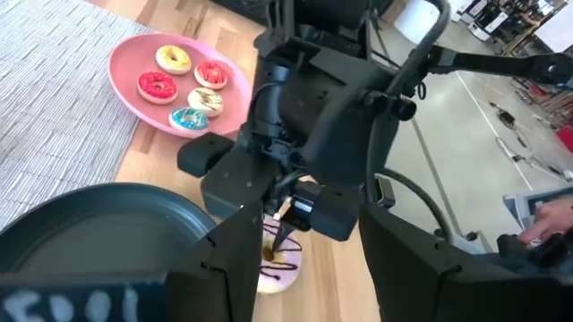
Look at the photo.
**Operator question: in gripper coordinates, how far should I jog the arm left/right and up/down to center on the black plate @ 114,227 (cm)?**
Left by 17.8 cm, down by 9.6 cm.

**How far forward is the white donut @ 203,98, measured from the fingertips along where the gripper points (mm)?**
Roughly 317 mm.

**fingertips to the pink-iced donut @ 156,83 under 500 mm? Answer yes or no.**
Yes.

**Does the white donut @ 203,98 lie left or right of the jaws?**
Left.

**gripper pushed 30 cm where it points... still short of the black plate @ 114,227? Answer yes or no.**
No.

